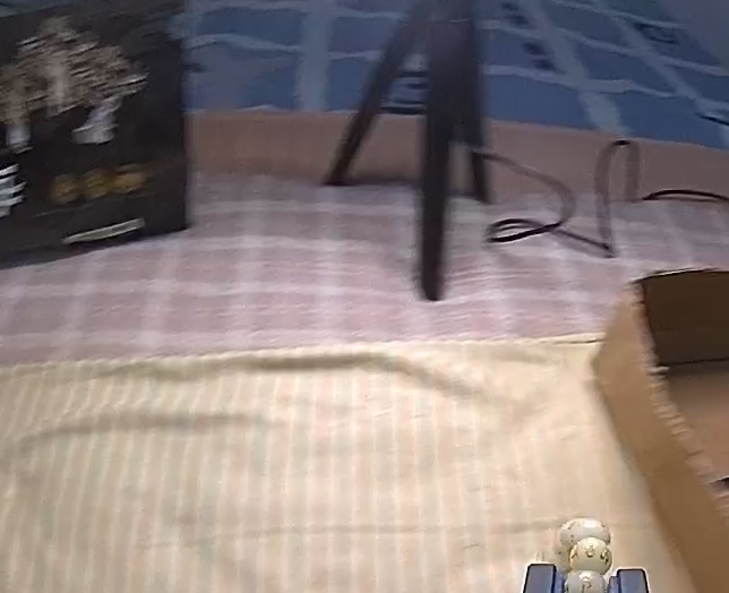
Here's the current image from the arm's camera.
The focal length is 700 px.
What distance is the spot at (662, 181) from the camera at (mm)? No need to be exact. 524 millimeters, roughly.
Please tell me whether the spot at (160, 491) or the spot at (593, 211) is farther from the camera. That's the spot at (593, 211).
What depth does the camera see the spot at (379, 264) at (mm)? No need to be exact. About 412 millimeters.
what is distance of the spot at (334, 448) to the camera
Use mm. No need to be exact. Around 306 millimeters.
